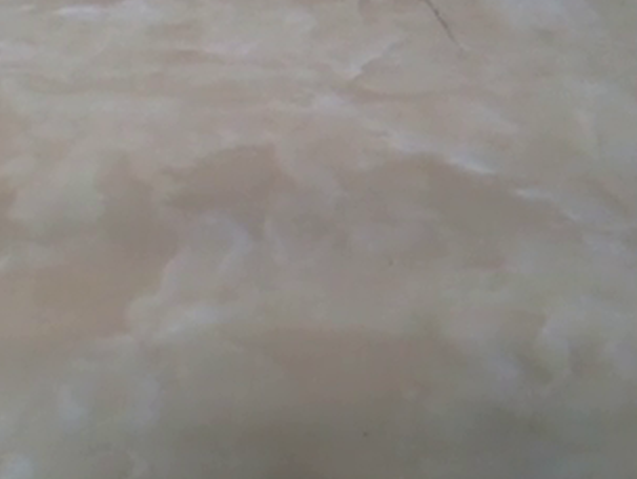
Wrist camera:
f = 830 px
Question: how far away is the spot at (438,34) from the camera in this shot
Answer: 12 inches

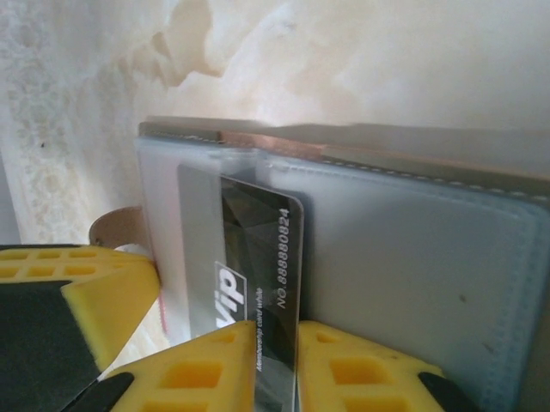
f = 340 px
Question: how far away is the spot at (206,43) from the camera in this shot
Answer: 4 inches

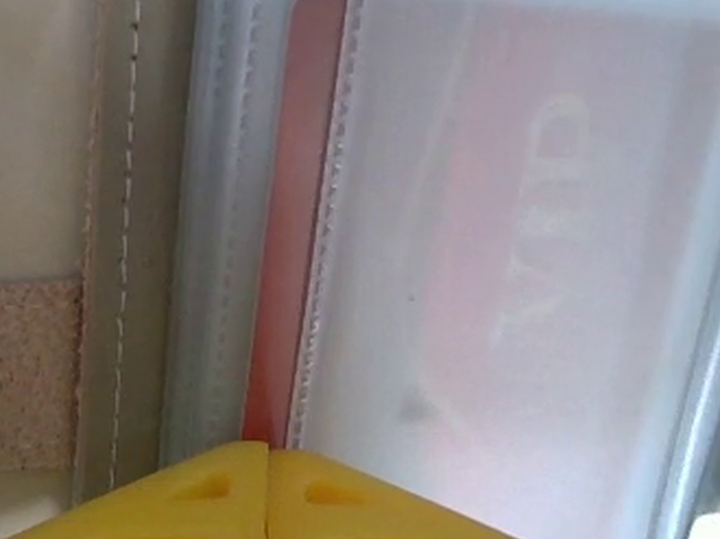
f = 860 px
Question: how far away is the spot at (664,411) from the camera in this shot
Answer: 5 inches

